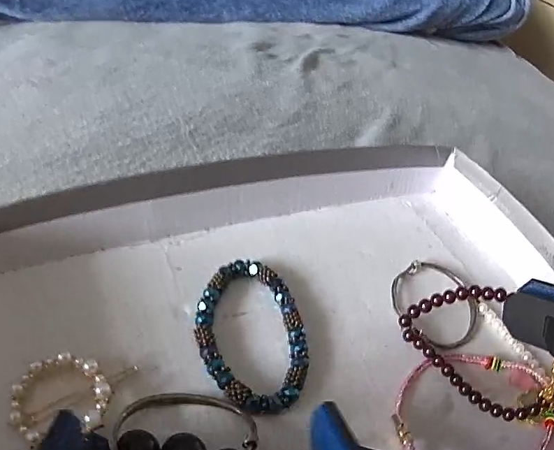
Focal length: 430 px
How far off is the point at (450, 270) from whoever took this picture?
~218 mm

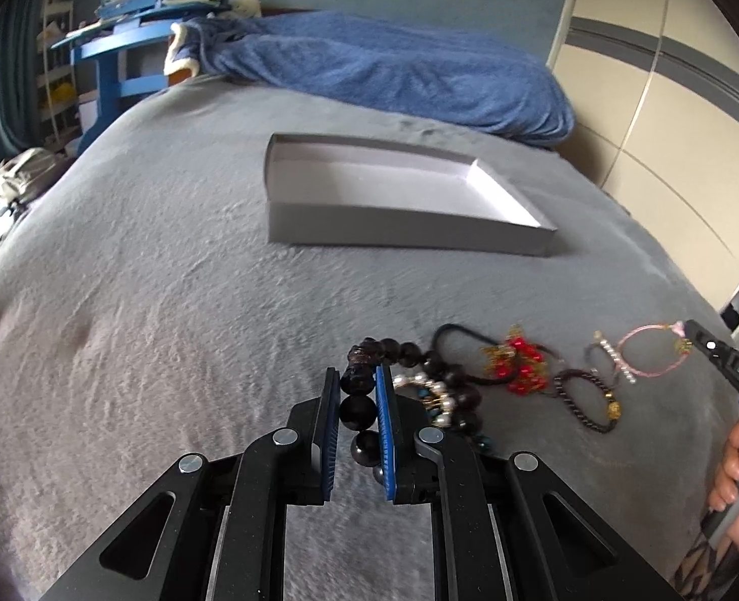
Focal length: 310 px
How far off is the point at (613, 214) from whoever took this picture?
~598 mm

